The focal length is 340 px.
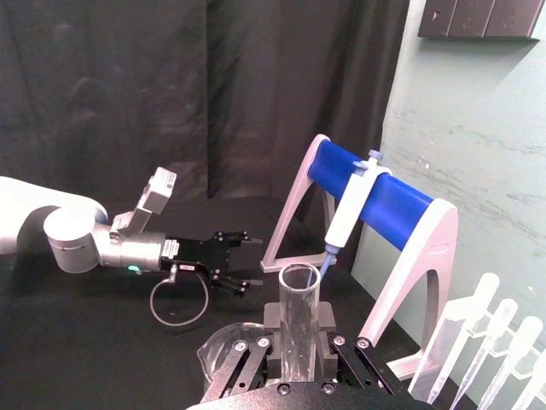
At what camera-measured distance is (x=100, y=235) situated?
450 millimetres

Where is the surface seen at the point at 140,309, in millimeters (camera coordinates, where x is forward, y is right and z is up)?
(533, -210, -166)

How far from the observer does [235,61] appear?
2.655ft

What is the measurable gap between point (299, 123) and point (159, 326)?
2.046 ft

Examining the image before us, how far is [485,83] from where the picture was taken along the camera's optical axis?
69.4 cm

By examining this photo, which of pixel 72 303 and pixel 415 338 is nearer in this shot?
pixel 72 303

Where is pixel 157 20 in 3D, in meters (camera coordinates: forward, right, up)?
(0.707, -0.244, 0.392)

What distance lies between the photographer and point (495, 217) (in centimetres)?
69.2

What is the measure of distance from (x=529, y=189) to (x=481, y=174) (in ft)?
0.321

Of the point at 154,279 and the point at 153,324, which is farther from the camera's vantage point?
the point at 154,279

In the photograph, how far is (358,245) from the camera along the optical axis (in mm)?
1125

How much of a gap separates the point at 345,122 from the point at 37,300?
0.789 meters

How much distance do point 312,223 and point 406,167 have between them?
1.066ft

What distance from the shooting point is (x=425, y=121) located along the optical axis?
32.88 inches

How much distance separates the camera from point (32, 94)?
0.697 meters

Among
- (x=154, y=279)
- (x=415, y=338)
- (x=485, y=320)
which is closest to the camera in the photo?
(x=485, y=320)

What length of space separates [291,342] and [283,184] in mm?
859

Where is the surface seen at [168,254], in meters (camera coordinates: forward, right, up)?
(0.477, -0.148, -0.069)

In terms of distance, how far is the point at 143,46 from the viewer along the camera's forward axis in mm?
719

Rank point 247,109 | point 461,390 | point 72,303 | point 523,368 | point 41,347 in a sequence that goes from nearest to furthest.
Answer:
point 523,368 → point 461,390 → point 41,347 → point 72,303 → point 247,109

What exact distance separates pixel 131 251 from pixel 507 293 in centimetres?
71.6

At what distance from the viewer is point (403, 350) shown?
0.523m

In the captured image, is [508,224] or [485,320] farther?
[508,224]
